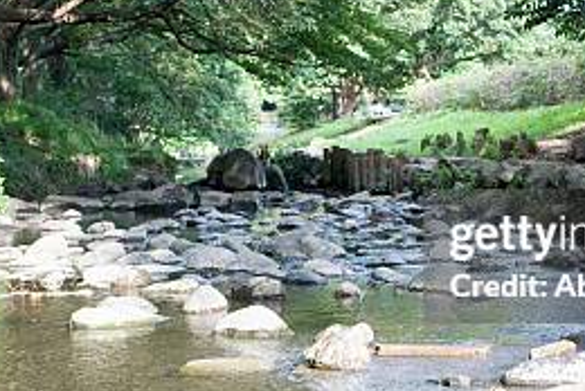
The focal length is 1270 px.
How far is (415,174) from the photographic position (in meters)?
20.0

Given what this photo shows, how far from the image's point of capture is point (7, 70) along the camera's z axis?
83.2 ft

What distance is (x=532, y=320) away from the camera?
886 cm

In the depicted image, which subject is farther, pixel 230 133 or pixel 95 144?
pixel 230 133

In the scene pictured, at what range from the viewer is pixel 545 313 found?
920 centimetres

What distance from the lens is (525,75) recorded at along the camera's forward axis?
92.4 ft

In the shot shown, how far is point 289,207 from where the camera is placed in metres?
19.3

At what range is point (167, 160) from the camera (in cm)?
2891

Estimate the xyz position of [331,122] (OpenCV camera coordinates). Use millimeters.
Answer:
(1365, -2539, 44050)

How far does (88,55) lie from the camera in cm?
3078

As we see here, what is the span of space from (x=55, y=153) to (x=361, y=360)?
53.6 ft

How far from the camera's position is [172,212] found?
62.5ft

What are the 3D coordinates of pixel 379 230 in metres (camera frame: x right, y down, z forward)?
(1.02, 0.41, 15.03)

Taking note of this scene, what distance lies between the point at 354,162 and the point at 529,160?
5873 millimetres

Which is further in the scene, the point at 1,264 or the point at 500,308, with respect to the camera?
the point at 1,264

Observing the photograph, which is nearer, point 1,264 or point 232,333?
point 232,333

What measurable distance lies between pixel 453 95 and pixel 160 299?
77.2 ft

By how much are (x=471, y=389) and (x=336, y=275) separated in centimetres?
478

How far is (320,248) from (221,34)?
10.1m

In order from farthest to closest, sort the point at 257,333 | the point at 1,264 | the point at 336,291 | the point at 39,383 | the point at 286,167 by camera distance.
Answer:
the point at 286,167 → the point at 1,264 → the point at 336,291 → the point at 257,333 → the point at 39,383

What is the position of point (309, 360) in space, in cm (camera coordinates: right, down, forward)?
(9, 91, 714)

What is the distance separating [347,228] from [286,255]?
122 inches

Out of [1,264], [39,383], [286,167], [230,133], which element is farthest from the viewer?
[230,133]
